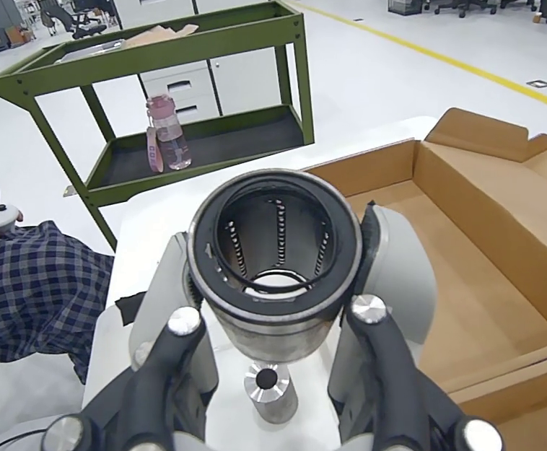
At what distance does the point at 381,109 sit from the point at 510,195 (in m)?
1.86

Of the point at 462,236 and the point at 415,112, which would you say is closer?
the point at 462,236

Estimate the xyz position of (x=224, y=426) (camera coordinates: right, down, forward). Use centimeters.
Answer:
(-4.6, 18.2, 30.5)

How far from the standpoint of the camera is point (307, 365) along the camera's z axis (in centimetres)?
33.2

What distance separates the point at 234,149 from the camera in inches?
43.33

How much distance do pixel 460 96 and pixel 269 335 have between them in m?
2.39

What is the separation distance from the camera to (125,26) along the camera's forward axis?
1.59 meters

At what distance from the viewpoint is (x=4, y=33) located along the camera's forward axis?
16.688 ft

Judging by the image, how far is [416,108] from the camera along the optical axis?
78.66 inches

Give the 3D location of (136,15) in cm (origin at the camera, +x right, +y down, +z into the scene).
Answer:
(-63.0, -94.8, 157.1)

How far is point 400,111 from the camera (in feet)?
6.58

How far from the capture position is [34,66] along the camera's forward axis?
82.0 cm

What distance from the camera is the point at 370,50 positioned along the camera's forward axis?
2989 mm

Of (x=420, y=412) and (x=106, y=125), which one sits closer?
(x=420, y=412)

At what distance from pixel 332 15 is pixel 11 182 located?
398.6 cm

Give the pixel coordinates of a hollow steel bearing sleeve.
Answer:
(275, 272)

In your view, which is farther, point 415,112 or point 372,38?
point 372,38

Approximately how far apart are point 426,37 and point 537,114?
68.83 inches
